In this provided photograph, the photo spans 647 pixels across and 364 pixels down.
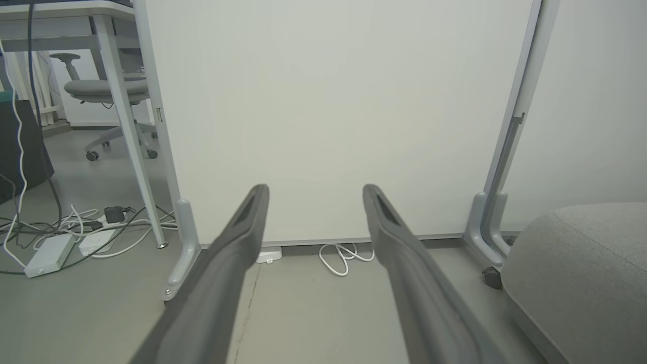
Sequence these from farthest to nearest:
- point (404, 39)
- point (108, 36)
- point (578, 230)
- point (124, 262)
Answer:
point (124, 262) > point (108, 36) > point (404, 39) > point (578, 230)

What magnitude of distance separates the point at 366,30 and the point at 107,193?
157.2 cm

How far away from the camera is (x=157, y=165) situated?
1.77 m

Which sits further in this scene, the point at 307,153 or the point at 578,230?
the point at 307,153

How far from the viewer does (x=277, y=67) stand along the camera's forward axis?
0.62 meters

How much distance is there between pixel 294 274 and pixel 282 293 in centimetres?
8.4

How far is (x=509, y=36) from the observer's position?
25.03 inches

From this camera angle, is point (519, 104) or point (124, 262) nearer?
point (519, 104)

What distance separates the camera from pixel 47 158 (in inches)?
58.70

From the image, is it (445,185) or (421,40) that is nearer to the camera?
(421,40)

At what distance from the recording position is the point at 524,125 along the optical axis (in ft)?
2.42

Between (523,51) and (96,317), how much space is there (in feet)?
4.48

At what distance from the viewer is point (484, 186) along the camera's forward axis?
80.7cm

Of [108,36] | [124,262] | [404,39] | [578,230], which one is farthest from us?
[124,262]

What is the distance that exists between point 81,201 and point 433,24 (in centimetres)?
177.6

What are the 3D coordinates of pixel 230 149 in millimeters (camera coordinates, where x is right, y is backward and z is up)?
(-260, -692, 69)

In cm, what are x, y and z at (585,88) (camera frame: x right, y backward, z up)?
(79.0, -70.3, 25.6)

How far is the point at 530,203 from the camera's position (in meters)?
0.85

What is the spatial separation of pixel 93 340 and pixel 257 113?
69.7cm

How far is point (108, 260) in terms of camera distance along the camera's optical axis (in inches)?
32.58

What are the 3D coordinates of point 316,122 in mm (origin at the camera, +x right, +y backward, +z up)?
(-18, -683, 142)

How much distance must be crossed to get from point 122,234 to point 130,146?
40.9 cm

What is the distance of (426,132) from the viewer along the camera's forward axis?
71.9 cm
